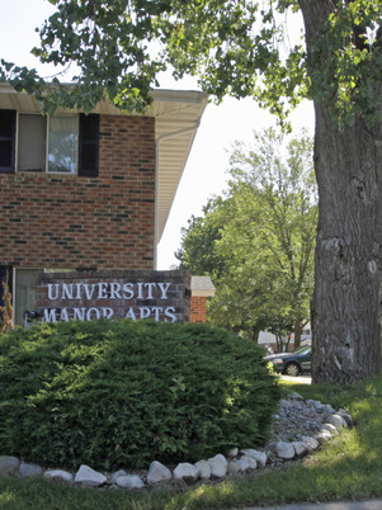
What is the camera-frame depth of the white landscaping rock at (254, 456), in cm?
547.3
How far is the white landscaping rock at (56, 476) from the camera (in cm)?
498.8
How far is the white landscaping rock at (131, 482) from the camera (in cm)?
489.5
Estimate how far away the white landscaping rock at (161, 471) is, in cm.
497.7
